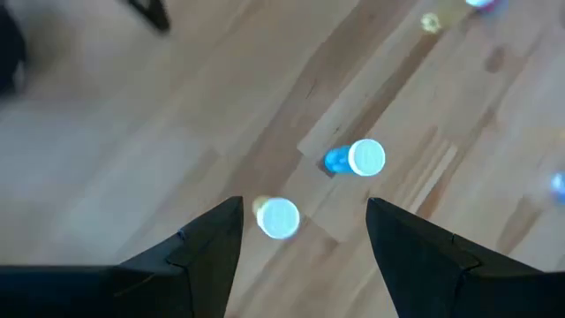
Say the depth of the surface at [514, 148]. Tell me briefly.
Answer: The estimated depth of the surface at [514, 148] from the camera is 31.6 centimeters.
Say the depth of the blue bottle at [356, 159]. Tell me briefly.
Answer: The estimated depth of the blue bottle at [356, 159] from the camera is 20.6 centimeters.
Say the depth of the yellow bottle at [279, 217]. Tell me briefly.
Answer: The estimated depth of the yellow bottle at [279, 217] from the camera is 19.1 centimeters.
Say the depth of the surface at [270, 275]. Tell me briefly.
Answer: The estimated depth of the surface at [270, 275] from the camera is 25.7 centimeters.
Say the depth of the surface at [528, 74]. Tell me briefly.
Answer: The estimated depth of the surface at [528, 74] from the camera is 32.3 centimeters.
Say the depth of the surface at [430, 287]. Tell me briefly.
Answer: The estimated depth of the surface at [430, 287] from the camera is 7.0 centimeters.
